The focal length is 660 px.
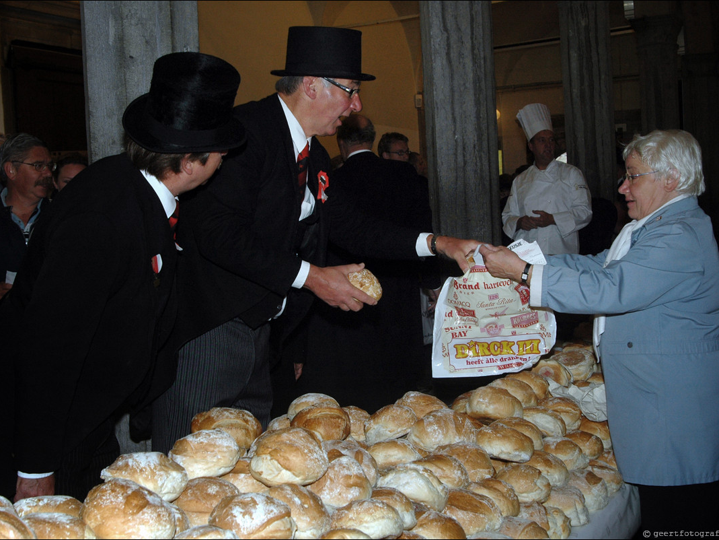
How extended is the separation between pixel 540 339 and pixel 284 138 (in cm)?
136

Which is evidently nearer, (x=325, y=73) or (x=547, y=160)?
(x=325, y=73)

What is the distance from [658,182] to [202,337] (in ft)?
6.01

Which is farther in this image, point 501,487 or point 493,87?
point 493,87

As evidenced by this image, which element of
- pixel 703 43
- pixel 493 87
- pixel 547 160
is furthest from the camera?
pixel 703 43

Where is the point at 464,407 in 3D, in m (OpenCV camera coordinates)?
(0.41, 0.54, 2.62)

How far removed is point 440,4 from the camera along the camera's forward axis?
436 cm

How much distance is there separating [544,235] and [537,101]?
557 inches

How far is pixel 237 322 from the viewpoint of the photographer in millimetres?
2566

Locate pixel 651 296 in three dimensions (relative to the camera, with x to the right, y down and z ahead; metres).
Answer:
(1.02, 0.09, 2.33)

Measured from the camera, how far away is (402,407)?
7.50 feet

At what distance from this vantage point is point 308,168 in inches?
112

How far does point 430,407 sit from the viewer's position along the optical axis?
2362 mm

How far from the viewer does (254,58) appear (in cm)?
1085

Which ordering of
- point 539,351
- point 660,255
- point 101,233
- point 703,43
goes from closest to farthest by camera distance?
point 101,233
point 660,255
point 539,351
point 703,43

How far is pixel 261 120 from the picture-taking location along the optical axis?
2.60 m

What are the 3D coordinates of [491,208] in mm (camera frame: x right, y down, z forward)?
(902, -421, 4548)

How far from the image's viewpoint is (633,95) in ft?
60.3

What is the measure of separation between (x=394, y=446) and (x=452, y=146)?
281 cm

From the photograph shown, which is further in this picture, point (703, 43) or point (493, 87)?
point (703, 43)

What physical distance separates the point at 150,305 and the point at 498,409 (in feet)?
4.27

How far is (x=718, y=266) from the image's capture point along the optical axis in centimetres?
246

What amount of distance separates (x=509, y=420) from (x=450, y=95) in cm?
263
